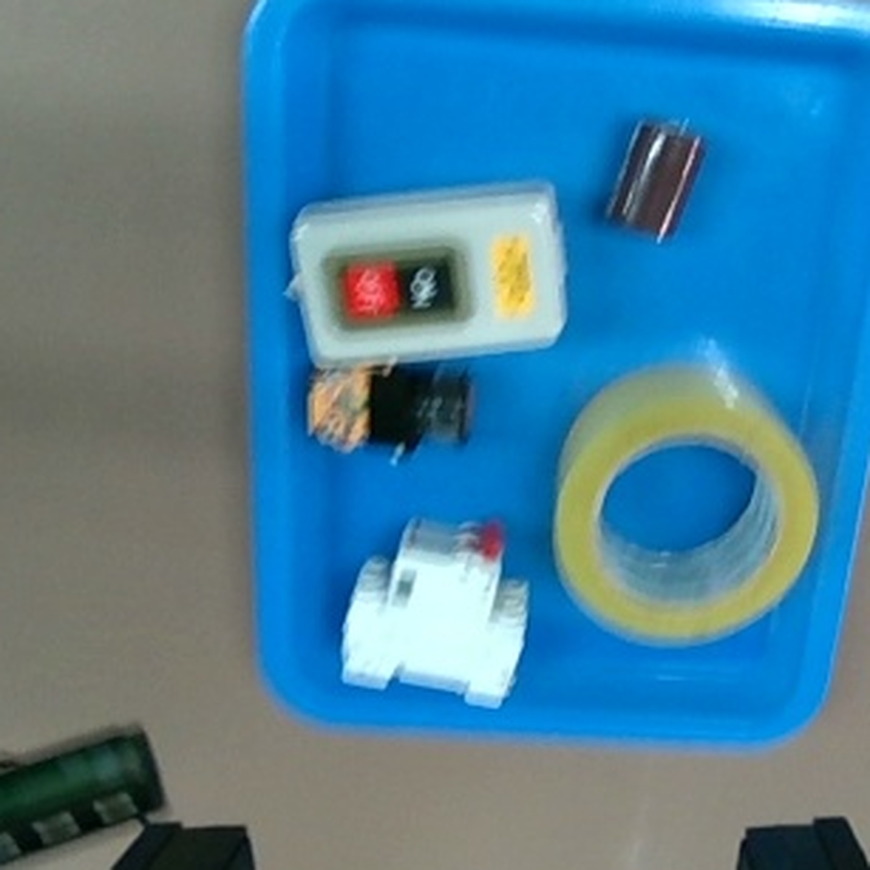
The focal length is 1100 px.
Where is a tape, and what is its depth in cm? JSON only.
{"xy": [701, 593], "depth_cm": 48.7}
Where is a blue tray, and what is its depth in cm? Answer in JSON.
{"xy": [398, 72], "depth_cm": 43.8}
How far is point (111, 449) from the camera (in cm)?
49.1
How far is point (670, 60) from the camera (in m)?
0.438
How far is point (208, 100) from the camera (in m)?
0.438
